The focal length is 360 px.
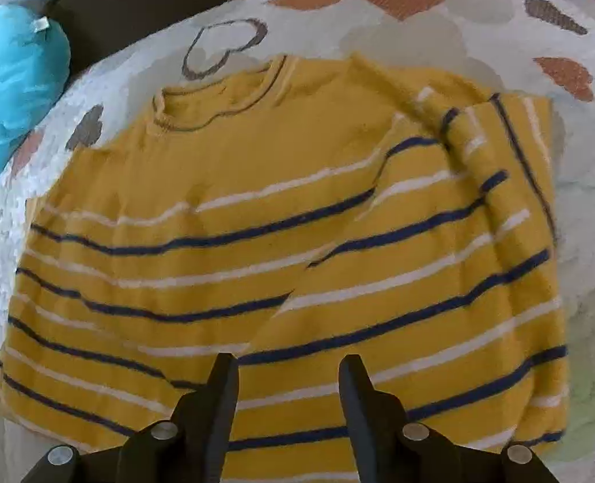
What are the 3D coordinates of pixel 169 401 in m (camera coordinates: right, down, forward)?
(-0.068, 0.083, 0.163)

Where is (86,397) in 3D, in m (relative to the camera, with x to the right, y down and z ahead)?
(-0.132, 0.095, 0.176)

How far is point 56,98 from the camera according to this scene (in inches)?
16.86

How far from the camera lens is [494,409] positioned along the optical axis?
0.116m

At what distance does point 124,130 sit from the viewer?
0.299m

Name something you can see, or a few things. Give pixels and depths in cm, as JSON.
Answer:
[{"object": "yellow striped sweater", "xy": [271, 244], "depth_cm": 17.6}]

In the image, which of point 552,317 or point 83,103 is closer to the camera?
point 552,317

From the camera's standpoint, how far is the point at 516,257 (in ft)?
0.434

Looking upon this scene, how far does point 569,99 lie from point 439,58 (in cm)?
11.3

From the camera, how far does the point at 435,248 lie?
0.147 m

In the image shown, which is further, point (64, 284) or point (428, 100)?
point (64, 284)

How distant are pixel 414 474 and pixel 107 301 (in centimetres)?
17.7

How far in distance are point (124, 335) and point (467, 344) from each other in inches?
6.71

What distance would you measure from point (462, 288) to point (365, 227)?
5.0cm

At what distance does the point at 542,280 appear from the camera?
124 mm

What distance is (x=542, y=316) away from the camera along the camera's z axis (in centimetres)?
12.0

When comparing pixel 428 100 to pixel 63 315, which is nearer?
pixel 428 100

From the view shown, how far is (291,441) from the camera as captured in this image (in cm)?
13.3
